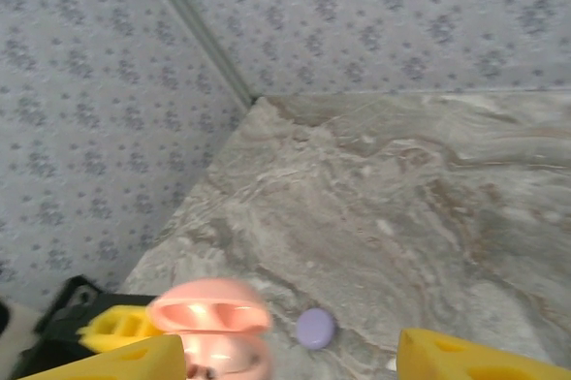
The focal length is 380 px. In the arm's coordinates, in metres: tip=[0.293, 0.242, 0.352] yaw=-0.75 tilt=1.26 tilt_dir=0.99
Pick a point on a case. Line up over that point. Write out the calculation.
Case: at (212, 346)
Where the gripper would land: below the image
Gap right in the image ≈ -0.045 m
Gap up in the image ≈ 0.019 m
Image right, in the arm's axes = (cos(yaw), sin(yaw)) = (cos(-0.75), sin(-0.75)) = (0.732, -0.682)
Image up, in the arm's axes = (-sin(yaw), cos(yaw)) = (0.682, 0.732)
Move = gap right × image right + gap up × image up = -0.045 × (0.732, -0.682) + 0.019 × (0.682, 0.732) = (-0.020, 0.045) m
Goal = tip + move = (0.293, 0.242) + (-0.020, 0.045) = (0.273, 0.287) m
Length of the move = √((-0.020)² + 0.045²) = 0.049 m
Lined up before moving (within 0.02 m)? 0.049 ≥ 0.02, so no
